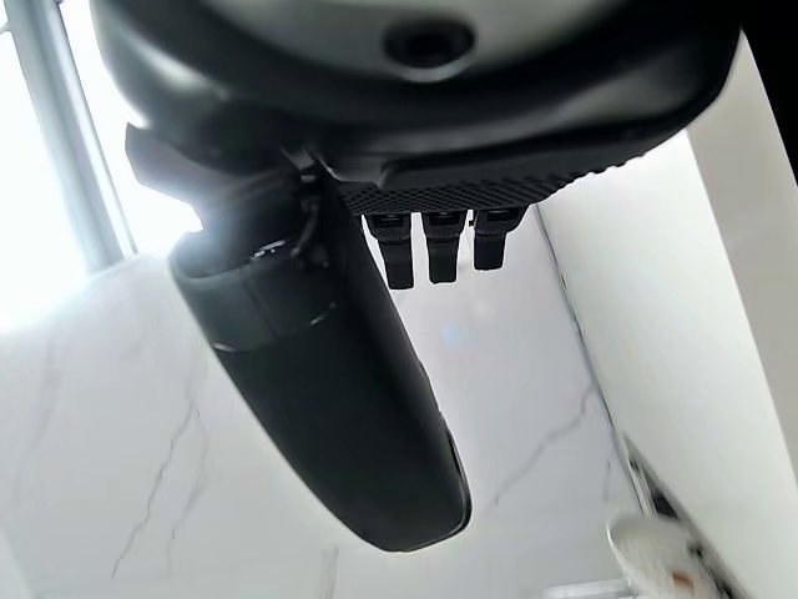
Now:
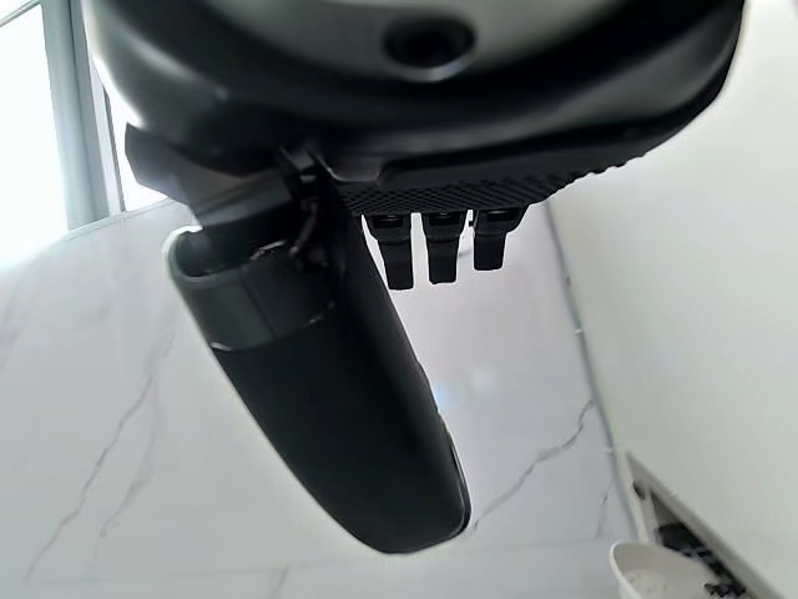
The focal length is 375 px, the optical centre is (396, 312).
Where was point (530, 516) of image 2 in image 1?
[545, 488]
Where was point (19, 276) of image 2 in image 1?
[50, 320]
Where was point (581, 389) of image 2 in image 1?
[581, 376]
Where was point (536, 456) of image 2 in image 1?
[546, 437]
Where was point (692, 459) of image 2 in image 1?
[670, 453]
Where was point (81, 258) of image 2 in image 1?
[107, 299]
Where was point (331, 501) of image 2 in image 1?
on the gripper
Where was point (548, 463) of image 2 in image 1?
[556, 443]
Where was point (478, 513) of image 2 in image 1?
[499, 490]
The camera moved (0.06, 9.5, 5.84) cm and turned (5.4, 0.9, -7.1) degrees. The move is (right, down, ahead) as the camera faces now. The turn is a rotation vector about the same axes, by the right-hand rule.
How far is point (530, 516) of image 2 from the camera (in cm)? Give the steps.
Same point in image 1: (545, 488)
Lens distortion: small
With the camera's turn undone = (545, 488) rotated by (-5.4, -0.9, 7.1) degrees = (520, 550)
Disparity in y = 550 - 516 = 34 px
Pixels from centre = 550 - 312 = 238 px
Depth = (focal length · move down - pixels from centre · move ahead) / disparity = (375 · 9.5 - 238 · 5.84) / 34 = (3562.5 - 1389.92) / 34 = 2172.58 / 34 = 63.9 cm
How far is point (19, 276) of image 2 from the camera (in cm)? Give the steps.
Same point in image 1: (50, 320)
Lens distortion: small
With the camera's turn undone = (50, 320) rotated by (-5.4, -0.9, 7.1) degrees = (38, 312)
Disparity in y = 312 - 276 = 36 px
Pixels from centre = 312 - 312 = 0 px
Depth = (focal length · move down - pixels from centre · move ahead) / disparity = (375 · 9.5 - 0 · 5.84) / 36 = (3562.5 - 0) / 36 = 3562.5 / 36 = 99.0 cm
